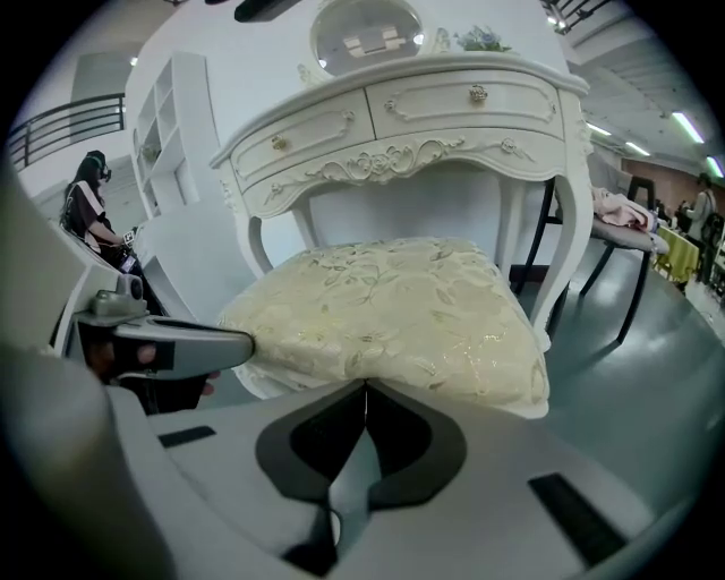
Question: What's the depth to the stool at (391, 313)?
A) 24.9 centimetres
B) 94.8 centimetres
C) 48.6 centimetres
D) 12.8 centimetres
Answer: D

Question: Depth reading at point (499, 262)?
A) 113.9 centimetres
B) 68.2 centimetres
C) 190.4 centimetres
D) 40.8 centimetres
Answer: B

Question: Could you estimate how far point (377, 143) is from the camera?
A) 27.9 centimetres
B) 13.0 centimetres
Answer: A

